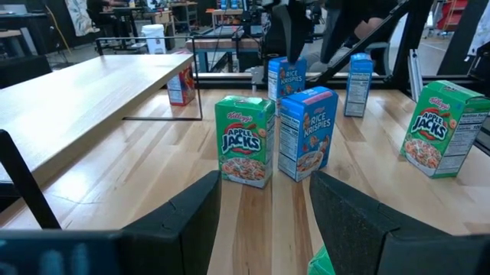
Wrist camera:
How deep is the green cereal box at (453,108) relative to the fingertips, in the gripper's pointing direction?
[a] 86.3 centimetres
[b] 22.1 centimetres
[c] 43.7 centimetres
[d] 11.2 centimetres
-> b
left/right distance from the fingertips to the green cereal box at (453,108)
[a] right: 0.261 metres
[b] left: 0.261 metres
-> a
